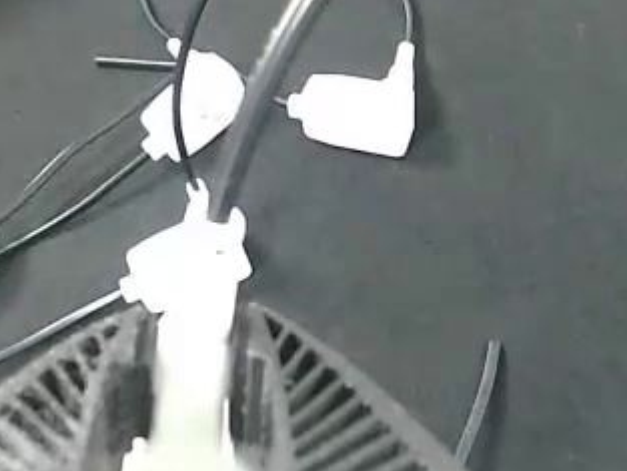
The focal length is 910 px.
Give an estimate of the distance between the surface at x=387, y=45 and the surface at x=315, y=269. [centimeters]
Answer: Around 11.7 centimetres
how far is the surface at x=253, y=39 from the surface at x=9, y=207 in real life
[centimeters]
Answer: Around 14.4 centimetres
what depth is the surface at x=541, y=249 at
[centimeters]
Answer: Around 36.9 centimetres
What's the z-distance of the surface at x=187, y=349 from the camera in centimeters?
Answer: Around 12.6 centimetres
If I drew a straight line from the surface at x=187, y=349 to the surface at x=541, y=249, how long would it be in centimeters?
Answer: Around 26.6 centimetres
